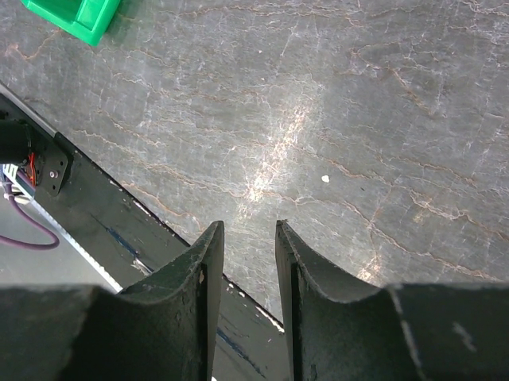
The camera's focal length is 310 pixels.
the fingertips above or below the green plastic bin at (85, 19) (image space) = below
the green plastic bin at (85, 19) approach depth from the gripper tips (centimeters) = 28
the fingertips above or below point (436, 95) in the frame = below
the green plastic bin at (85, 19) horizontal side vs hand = left
